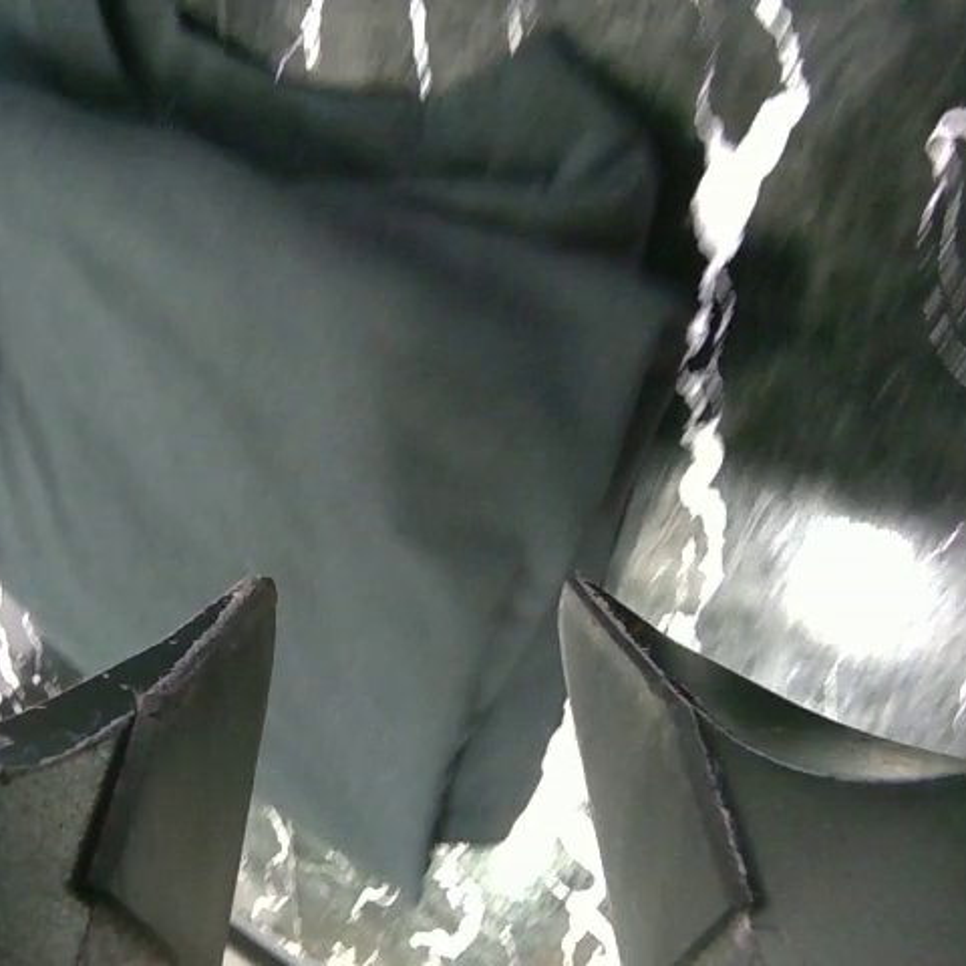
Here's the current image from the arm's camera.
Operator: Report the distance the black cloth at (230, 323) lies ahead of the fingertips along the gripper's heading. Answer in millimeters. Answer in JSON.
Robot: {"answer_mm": 56}
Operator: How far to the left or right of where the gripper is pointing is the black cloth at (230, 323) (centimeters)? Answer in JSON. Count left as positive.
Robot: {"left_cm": 4.0}
